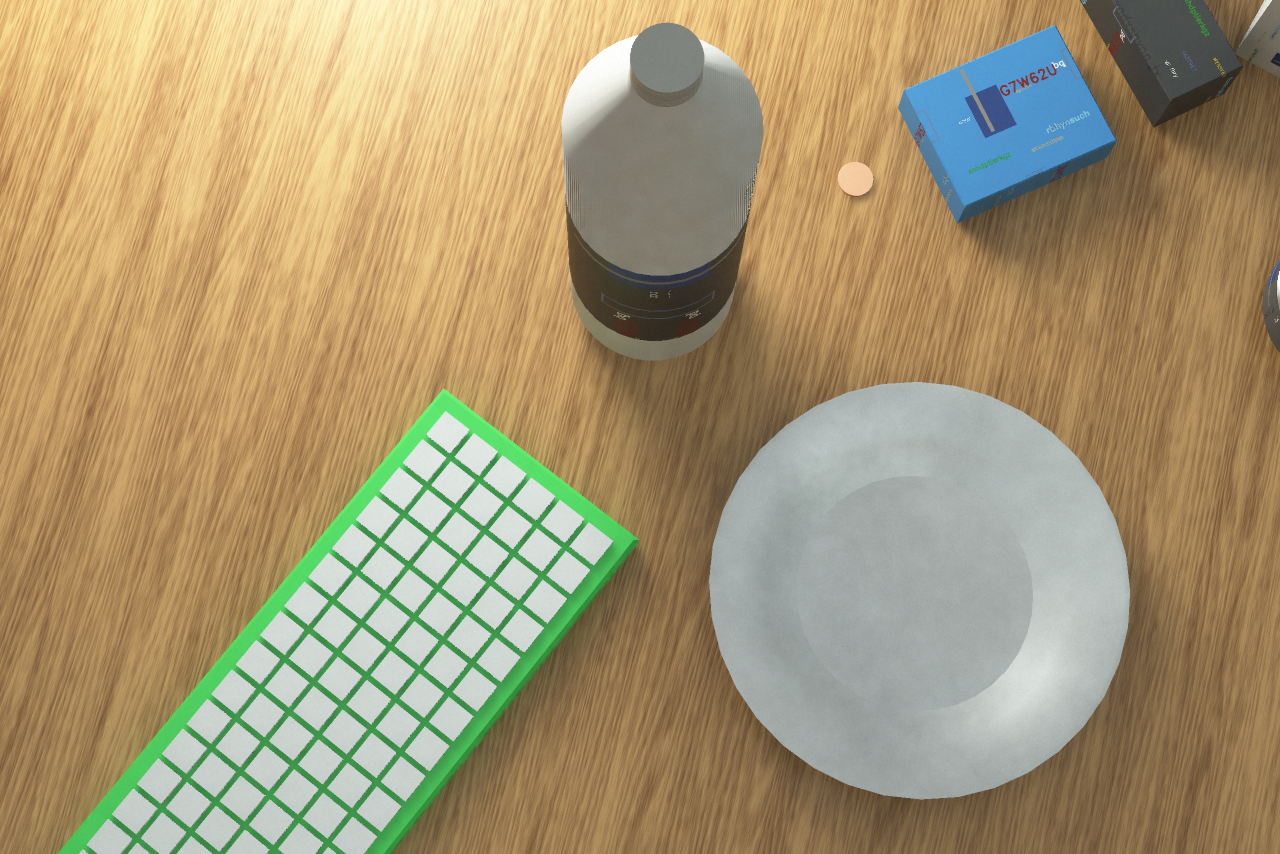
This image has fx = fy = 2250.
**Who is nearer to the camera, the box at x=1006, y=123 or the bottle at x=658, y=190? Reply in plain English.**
The bottle is closer.

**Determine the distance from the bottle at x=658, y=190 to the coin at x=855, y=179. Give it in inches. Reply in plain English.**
~11.3 in

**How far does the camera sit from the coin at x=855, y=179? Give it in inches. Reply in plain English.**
It's about 47.9 in away.

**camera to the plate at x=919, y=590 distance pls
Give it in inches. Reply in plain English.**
Around 45.9 in.

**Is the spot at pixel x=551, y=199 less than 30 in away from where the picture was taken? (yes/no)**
No.

